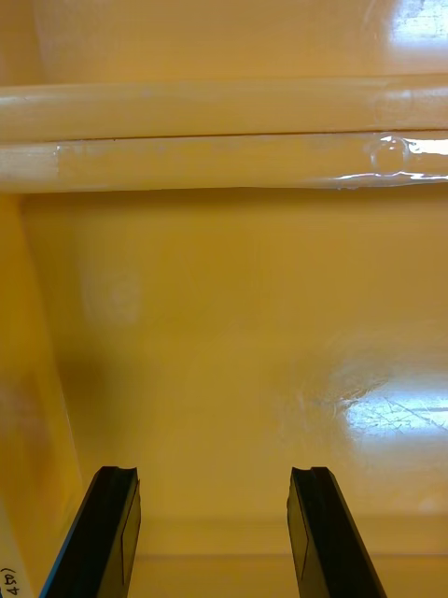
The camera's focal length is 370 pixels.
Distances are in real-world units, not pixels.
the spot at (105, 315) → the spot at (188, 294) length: 4.8 centimeters
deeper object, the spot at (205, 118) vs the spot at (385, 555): the spot at (385, 555)
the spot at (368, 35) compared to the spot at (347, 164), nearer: the spot at (347, 164)
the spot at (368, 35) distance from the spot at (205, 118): 10.2 centimeters
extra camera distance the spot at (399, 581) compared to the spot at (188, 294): 6.5 centimeters
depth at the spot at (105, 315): 20.5 centimeters
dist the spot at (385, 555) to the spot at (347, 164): 29.7 centimeters
